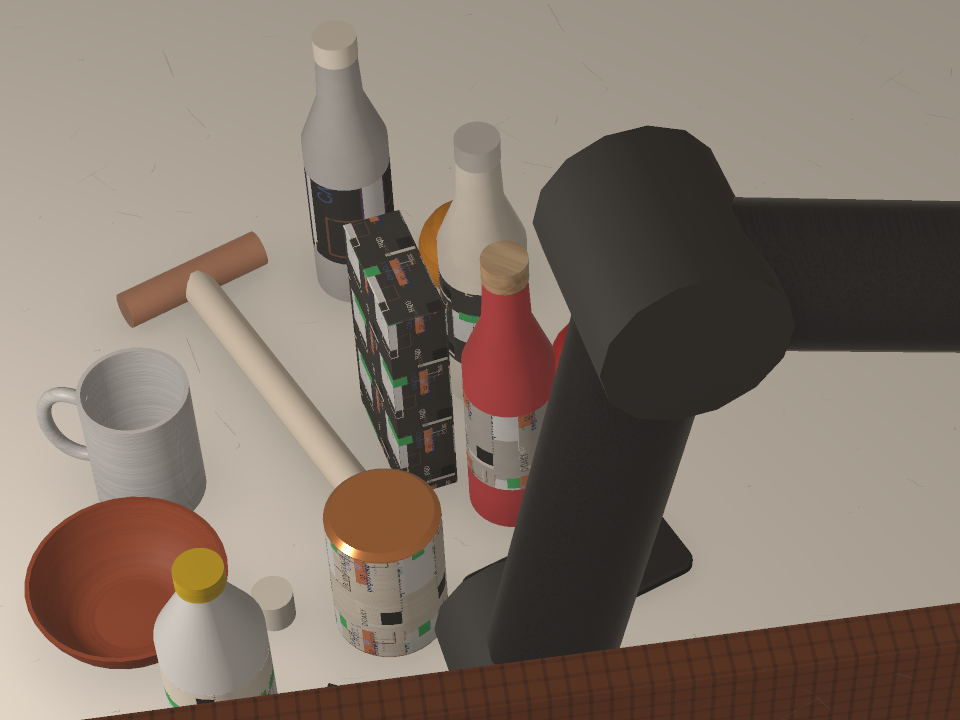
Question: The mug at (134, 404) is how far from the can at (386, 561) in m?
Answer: roughly 0.26 meters

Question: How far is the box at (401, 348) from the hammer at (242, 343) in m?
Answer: roughly 0.21 meters

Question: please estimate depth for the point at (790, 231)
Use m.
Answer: roughly 1.25 meters

